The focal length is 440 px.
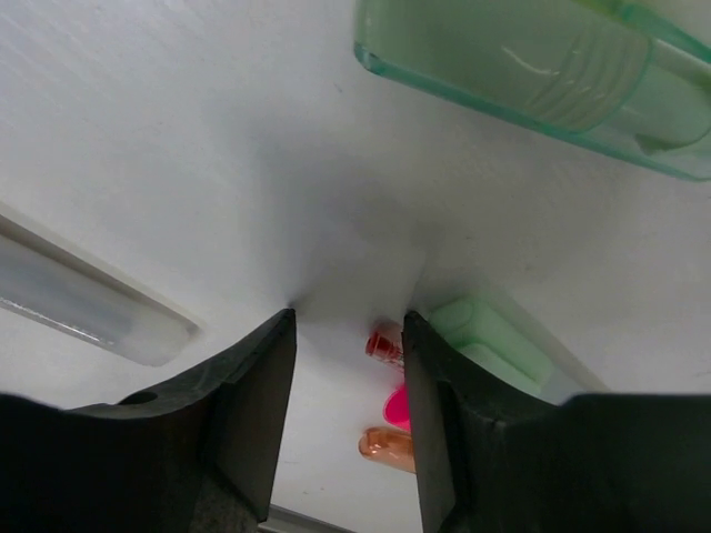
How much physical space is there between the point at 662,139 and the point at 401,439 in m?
0.177

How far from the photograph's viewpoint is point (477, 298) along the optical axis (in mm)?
136

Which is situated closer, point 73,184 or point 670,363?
point 73,184

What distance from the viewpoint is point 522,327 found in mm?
146

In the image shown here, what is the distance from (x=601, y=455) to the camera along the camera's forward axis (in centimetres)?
3.2

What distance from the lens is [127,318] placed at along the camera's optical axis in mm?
155

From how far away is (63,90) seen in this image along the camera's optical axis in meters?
0.094

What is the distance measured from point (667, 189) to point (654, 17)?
48 millimetres

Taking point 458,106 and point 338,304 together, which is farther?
point 338,304

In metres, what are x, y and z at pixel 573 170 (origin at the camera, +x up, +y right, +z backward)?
(0.022, 0.049, -0.101)

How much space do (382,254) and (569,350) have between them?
8.2 cm

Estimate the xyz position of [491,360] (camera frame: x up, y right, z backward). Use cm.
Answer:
(-3.1, 4.0, -13.9)

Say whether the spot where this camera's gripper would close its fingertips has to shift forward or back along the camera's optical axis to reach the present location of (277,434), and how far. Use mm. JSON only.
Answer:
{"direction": "back", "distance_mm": 28}

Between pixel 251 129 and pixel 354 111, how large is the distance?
2.4 centimetres

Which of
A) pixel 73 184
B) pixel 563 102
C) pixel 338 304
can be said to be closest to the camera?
pixel 563 102

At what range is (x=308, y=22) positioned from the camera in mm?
81

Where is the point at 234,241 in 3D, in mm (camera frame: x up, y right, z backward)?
(6, -37, -125)

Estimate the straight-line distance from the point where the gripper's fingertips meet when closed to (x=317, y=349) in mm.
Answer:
23

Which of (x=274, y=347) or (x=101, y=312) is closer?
(x=274, y=347)

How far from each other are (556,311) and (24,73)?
0.152m

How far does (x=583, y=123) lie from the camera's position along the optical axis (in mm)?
79

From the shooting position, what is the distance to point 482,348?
0.137 meters

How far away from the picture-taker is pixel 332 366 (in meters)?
0.173

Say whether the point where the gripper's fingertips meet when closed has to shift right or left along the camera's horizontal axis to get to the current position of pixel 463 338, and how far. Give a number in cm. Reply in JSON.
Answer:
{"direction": "right", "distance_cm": 3.7}

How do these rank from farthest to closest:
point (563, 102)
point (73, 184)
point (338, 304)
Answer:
point (338, 304), point (73, 184), point (563, 102)

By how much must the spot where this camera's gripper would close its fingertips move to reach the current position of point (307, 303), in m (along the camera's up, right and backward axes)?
(0.006, -0.013, 0.005)

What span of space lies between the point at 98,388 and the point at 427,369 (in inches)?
6.99
